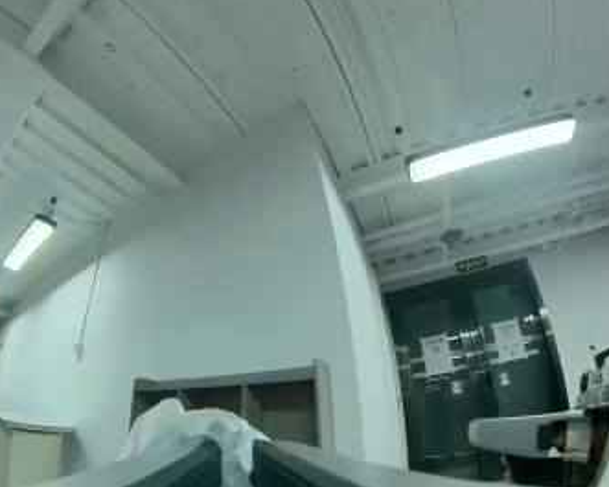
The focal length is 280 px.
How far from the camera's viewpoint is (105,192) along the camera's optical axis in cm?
202.5

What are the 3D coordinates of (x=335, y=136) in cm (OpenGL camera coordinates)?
(23.9, 76.5, -207.3)

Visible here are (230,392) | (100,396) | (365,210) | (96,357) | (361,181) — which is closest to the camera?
(230,392)

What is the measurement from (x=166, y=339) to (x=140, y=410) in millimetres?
394

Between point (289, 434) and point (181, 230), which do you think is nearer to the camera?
point (289, 434)

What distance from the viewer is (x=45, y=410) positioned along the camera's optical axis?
1.31 m

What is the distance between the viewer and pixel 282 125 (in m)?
1.79

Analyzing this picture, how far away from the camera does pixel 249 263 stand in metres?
1.28

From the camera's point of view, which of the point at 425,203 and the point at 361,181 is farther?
the point at 425,203

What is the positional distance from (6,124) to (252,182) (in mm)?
1679

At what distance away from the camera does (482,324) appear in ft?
10.64

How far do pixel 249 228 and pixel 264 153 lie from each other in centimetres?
56.2

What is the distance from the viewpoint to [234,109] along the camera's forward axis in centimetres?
177.1

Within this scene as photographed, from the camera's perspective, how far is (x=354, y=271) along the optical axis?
4.703 ft

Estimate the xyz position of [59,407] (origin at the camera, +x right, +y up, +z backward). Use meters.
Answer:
(-1.769, -1.158, -1.277)

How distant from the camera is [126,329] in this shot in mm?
1395

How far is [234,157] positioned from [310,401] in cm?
155.9

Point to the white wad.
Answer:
(194,429)
